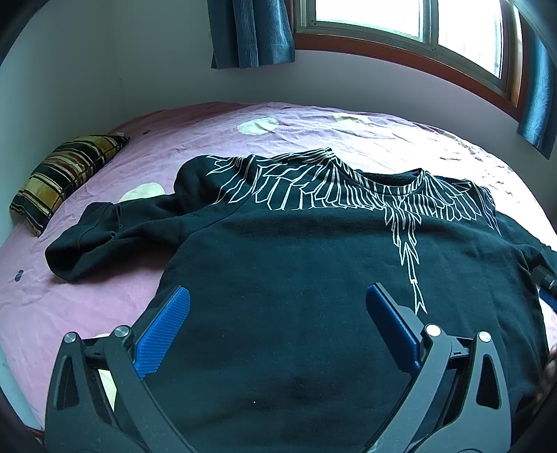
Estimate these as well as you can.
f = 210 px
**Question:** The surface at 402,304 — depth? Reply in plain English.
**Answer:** Looking through the camera, the surface at 402,304 is about 17.4 centimetres away.

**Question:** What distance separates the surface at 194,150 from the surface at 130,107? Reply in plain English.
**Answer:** The estimated distance from the surface at 130,107 to the surface at 194,150 is 76.2 centimetres.

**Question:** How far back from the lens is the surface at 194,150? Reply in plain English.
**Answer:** Seen from the camera, the surface at 194,150 lies at a depth of 41.6 centimetres.

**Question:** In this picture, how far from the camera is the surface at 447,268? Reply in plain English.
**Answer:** Measured from the camera, the surface at 447,268 is 19.5 centimetres away.

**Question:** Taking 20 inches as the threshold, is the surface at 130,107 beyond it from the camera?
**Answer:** yes

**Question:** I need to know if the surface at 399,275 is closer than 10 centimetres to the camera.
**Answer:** no

